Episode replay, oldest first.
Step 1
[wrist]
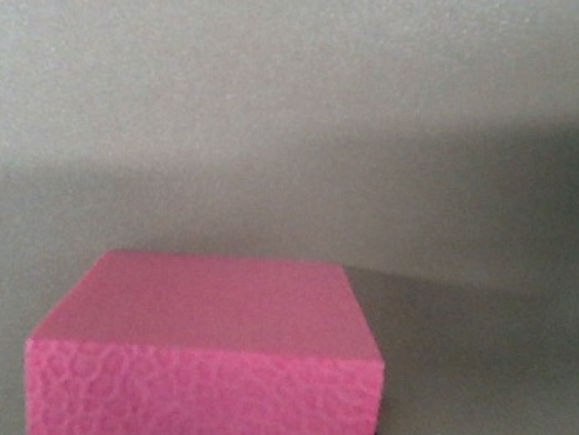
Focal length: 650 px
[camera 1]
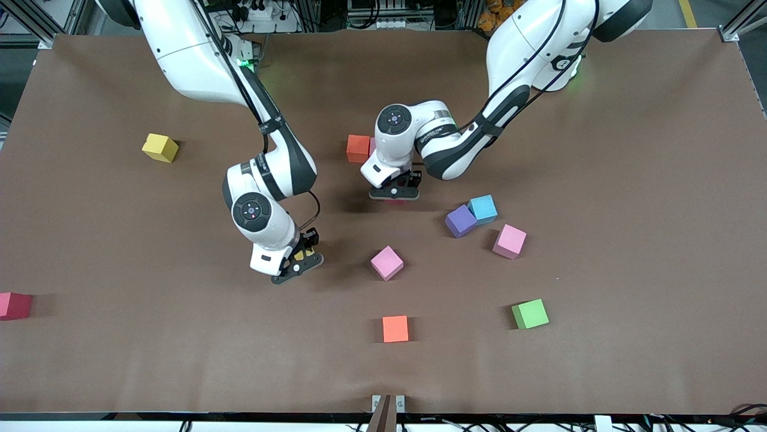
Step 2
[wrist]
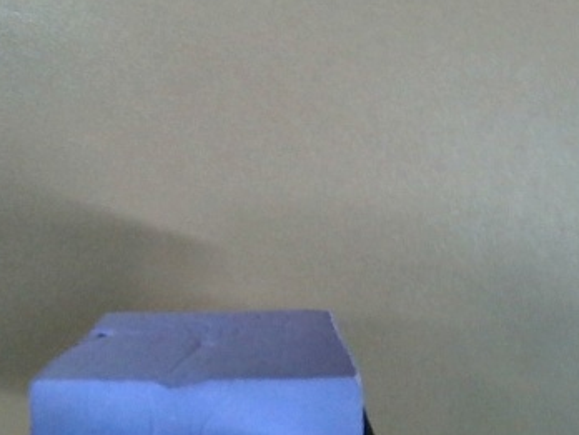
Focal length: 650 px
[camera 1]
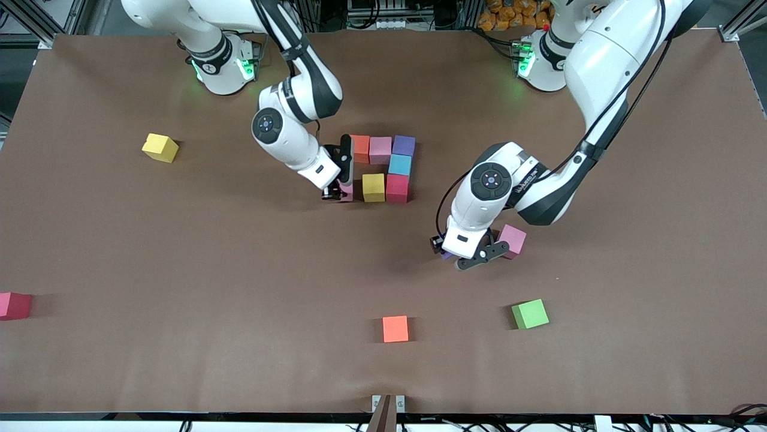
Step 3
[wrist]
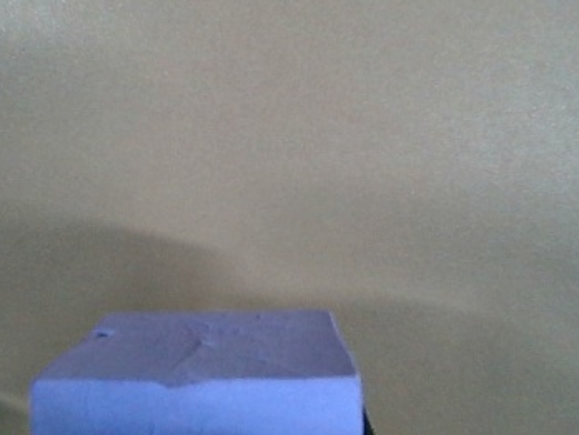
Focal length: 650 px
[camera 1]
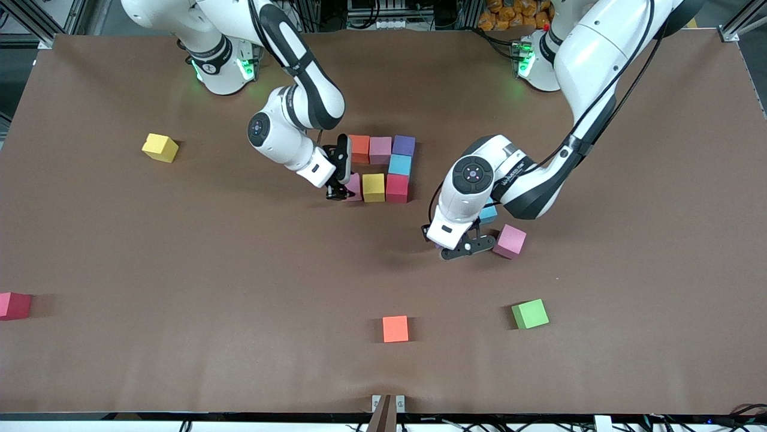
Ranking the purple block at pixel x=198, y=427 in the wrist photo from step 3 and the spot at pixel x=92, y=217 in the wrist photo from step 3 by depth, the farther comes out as the spot at pixel x=92, y=217 in the wrist photo from step 3.
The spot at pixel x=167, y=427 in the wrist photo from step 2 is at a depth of 11.3cm.
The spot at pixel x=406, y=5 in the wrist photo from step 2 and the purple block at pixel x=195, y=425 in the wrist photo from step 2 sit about 17.2cm from each other.
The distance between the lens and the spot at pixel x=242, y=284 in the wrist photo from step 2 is 24.0cm.
